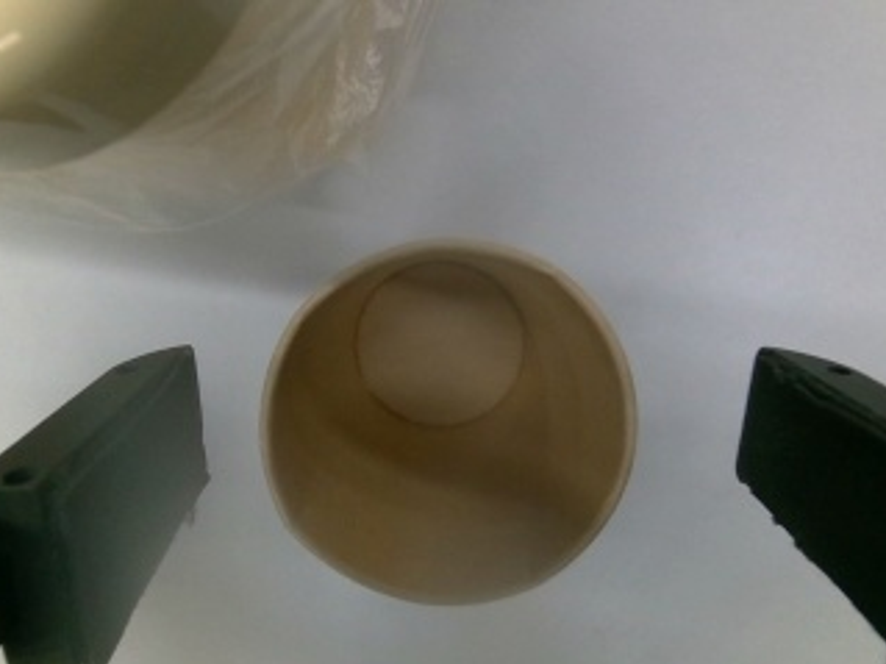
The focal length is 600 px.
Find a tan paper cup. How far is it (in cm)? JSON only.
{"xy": [451, 415], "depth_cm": 19.4}
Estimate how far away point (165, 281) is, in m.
0.192
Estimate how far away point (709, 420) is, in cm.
19.8
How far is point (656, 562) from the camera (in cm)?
20.8
